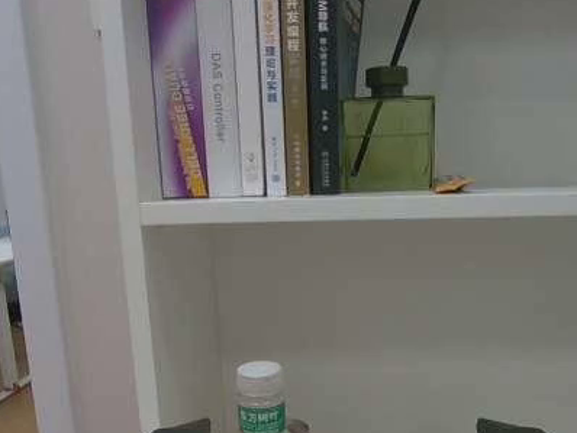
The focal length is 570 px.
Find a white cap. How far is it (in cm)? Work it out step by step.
Position in the image: (260, 378)
Opposite edges: (237, 379), (283, 379)
Size in the image = 283 - 237 = 46 px
Physical size ≈ 3.9 cm
Depth = focal length * physical size / size in the image = 570 * 3.9 / 46 = 48.3 cm
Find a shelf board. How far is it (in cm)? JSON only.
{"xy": [550, 200], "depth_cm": 44.3}
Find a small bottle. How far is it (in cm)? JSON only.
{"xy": [397, 161], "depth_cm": 55.3}
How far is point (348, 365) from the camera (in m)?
0.735
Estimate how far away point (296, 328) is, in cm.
72.9
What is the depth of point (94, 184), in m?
0.714
